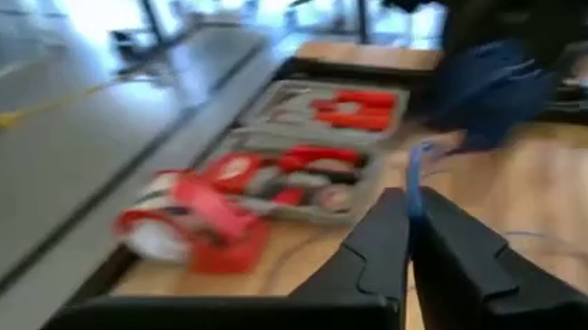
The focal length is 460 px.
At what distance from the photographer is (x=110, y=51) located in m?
3.295

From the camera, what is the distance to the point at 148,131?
2.377 metres

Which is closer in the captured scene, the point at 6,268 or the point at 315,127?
the point at 315,127

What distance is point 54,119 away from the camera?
262.7 centimetres

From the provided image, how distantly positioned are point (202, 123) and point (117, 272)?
6.300ft

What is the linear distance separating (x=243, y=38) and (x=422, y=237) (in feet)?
10.684

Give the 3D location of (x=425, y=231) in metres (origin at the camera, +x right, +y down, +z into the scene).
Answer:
(0.024, 0.012, 0.082)

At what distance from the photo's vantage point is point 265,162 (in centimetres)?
57.8

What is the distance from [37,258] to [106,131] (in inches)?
32.69

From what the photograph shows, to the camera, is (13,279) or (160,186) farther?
(13,279)

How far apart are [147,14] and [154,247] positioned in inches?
115.18

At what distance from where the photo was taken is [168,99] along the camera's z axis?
263.0cm

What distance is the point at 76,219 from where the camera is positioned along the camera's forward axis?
1918mm

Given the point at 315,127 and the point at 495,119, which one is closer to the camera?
the point at 495,119

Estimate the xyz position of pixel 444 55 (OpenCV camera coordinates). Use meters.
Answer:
(0.079, -0.057, 0.229)

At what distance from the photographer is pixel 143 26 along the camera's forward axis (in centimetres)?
349.5

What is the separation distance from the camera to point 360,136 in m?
0.584
